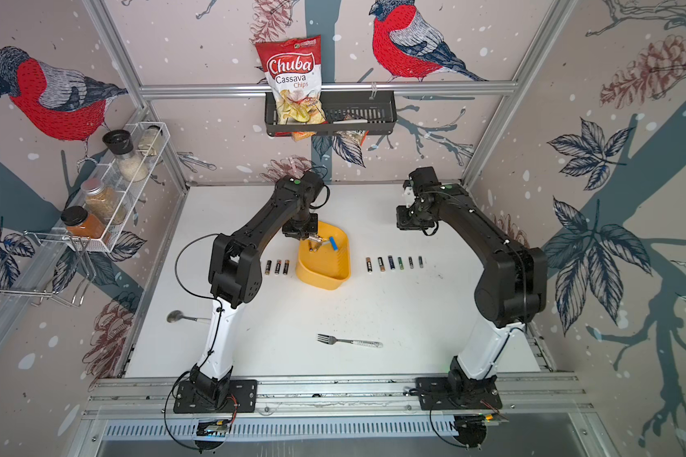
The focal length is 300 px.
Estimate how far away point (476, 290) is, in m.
0.550
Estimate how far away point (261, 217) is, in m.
0.623
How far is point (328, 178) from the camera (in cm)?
127.2
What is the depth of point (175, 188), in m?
1.242
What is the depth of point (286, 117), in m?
0.888
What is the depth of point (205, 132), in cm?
109.9
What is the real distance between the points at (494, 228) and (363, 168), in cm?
72.9
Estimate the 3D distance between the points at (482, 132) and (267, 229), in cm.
95.0
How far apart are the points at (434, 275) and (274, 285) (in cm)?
52.0
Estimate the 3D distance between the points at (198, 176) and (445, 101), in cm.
100.2
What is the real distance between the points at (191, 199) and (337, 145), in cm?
63.2
